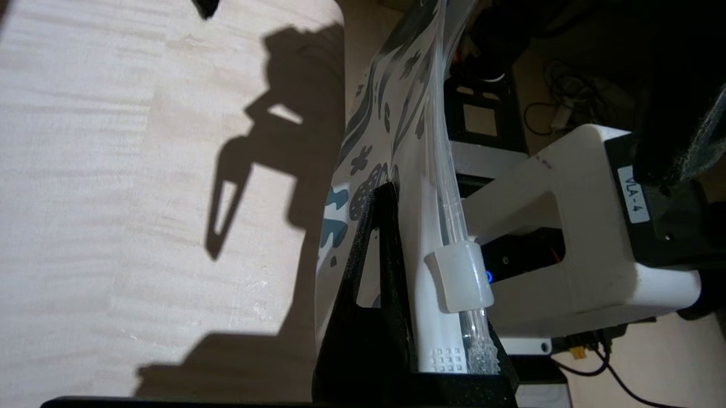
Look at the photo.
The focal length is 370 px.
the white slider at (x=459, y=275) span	12 millimeters
